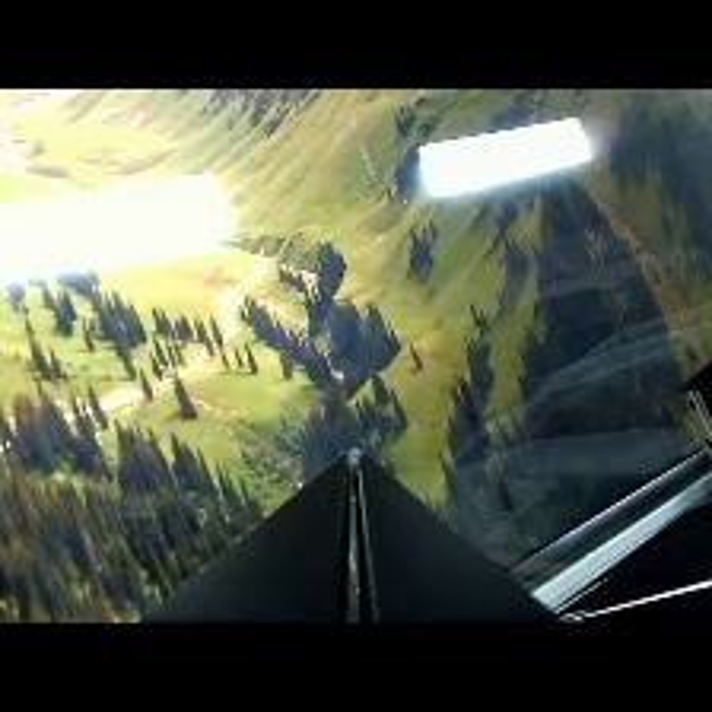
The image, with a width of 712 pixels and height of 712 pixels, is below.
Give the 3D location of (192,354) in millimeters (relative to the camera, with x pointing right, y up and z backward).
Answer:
(-95, 9, -520)

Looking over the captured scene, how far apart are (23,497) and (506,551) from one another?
36.6 cm

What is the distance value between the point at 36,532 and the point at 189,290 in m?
0.188

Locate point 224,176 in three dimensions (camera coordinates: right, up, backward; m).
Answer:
(-0.081, 0.144, -0.572)

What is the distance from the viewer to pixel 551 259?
707 mm

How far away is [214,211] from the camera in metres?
0.564

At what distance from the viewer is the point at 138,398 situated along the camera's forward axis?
49.4 cm

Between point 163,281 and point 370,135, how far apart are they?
0.753 ft

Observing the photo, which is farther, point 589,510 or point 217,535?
point 589,510

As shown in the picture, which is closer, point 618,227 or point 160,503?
point 160,503

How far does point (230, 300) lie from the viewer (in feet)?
1.788

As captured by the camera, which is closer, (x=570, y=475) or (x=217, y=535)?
(x=217, y=535)

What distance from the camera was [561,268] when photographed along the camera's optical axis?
711 mm

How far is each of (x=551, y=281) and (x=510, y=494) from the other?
20.7 cm

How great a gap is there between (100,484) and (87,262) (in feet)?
0.483

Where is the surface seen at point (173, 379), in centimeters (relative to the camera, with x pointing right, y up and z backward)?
(-10.6, -0.8, -50.9)

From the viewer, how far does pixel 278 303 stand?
56.1 centimetres

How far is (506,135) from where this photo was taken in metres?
0.716

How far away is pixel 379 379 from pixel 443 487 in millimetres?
98

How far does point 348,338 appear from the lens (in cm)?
58.3

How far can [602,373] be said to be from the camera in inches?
27.75
